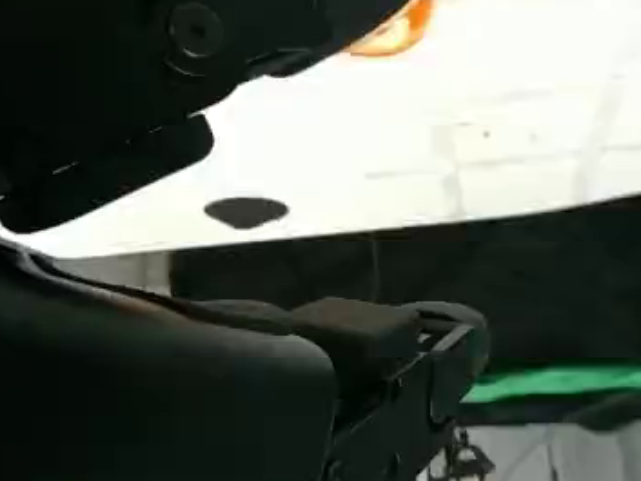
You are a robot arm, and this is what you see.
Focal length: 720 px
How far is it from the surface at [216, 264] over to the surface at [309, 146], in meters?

Approximately 0.54 m

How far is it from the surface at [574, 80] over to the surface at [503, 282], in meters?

Approximately 0.55 m

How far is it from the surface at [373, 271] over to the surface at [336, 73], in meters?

Approximately 0.59 m

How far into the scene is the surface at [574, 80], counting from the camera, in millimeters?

Approximately 330 mm

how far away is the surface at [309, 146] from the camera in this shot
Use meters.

Approximately 0.40 m

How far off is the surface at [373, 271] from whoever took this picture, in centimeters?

Approximately 89 cm

